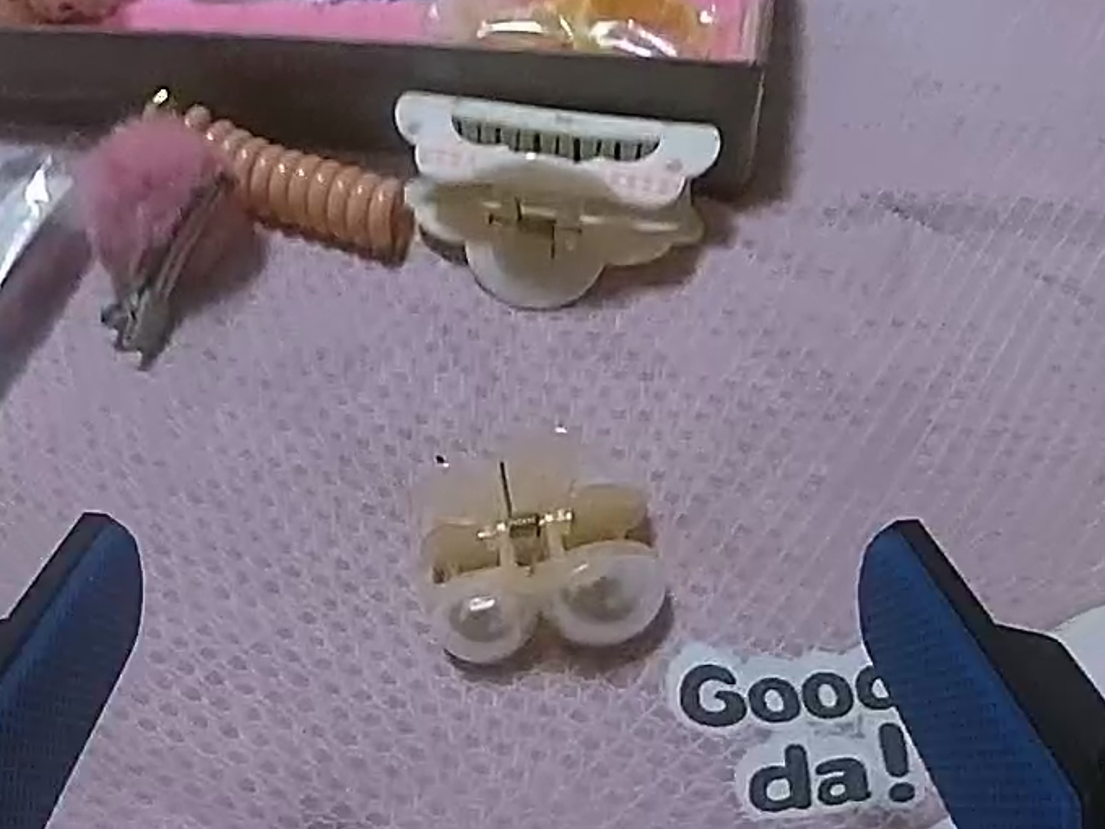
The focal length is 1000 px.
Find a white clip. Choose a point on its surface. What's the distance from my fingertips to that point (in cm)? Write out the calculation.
Where the fingertips would meet: at (508, 544), depth ~ 12.9 cm
White clip: at (550, 200), depth ~ 21.7 cm
Forward = object depth - fingertip depth = 21.7 - 12.9 = 8.8 cm
Right of the fingertips ~ 1.0 cm
Down from the fingertips ~ -5.1 cm
Straight-line distance = sqrt(forward**2 + right**2 + down**2) = sqrt(8.8**2 + 1.0**2 + (-5.1)**2) = 10.2 cm
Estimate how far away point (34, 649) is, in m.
0.08
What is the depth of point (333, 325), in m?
0.22
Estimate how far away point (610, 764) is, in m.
0.16
